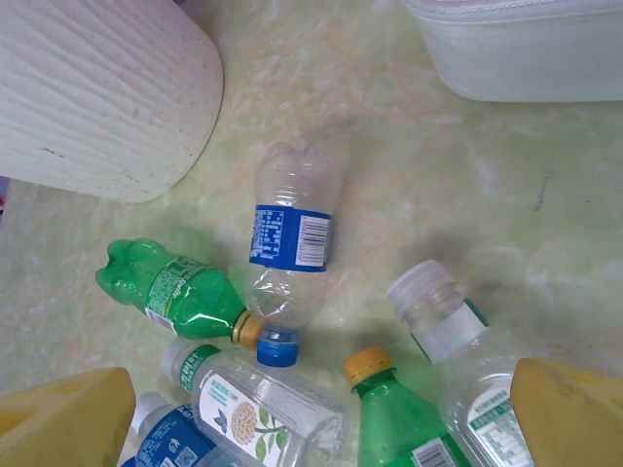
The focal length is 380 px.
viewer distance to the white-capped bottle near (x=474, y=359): 19.0 cm
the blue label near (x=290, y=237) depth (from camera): 25.3 cm
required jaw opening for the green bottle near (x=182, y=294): 5.7 cm
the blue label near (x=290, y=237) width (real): 5.3 cm
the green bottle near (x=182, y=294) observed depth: 29.3 cm
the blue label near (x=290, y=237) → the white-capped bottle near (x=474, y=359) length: 13.0 cm
